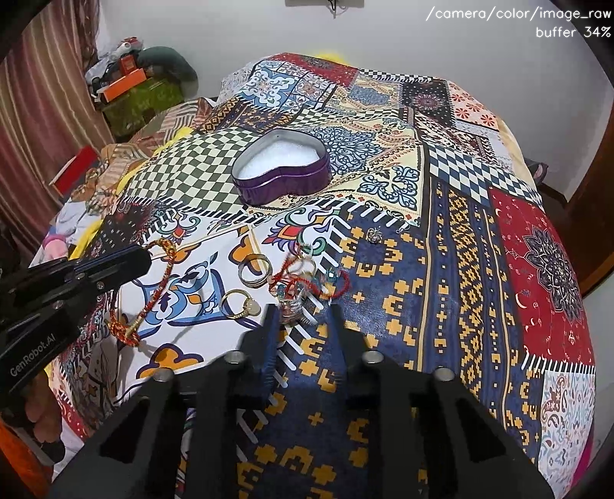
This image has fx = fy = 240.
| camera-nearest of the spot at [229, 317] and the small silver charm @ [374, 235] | The spot at [229, 317] |
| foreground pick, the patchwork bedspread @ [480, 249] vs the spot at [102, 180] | The patchwork bedspread @ [480, 249] |
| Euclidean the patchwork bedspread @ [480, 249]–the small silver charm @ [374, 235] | 9.5 cm |
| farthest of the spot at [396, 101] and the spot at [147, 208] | The spot at [396, 101] |
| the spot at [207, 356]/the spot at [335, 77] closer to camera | The spot at [207, 356] |
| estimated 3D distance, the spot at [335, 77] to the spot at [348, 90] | 7.7 cm |
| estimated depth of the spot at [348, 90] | 50.9 cm |
